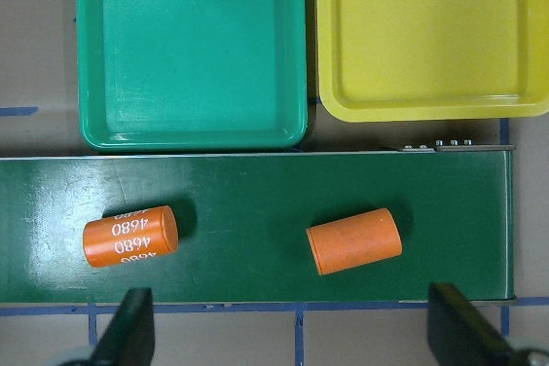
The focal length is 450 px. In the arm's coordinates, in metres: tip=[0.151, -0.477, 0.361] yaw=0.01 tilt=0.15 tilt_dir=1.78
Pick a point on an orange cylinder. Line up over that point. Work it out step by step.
Orange cylinder: pixel (138, 235)
Where the gripper would land: (276, 199)
Offset right in the picture ≈ -0.133 m
Offset up in the picture ≈ -0.029 m
Picture right, in the arm's axes = (cos(yaw), sin(yaw)) = (cos(0.01), sin(0.01)) = (1.000, 0.010)
Picture up, in the arm's axes = (-sin(yaw), cos(yaw)) = (-0.010, 1.000)
Move = offset right * picture right + offset up * picture up = -0.133 * (1.000, 0.010) + (-0.029) * (-0.010, 1.000) = (-0.133, -0.030) m
Goal = tip + move = (0.151, -0.477) + (-0.133, -0.030) = (0.018, -0.507) m
Distance to move = sqrt((-0.133)^2 + (-0.030)^2) = 0.136 m
Already lined up (within 0.02 m)? 0.136 >= 0.02, so no
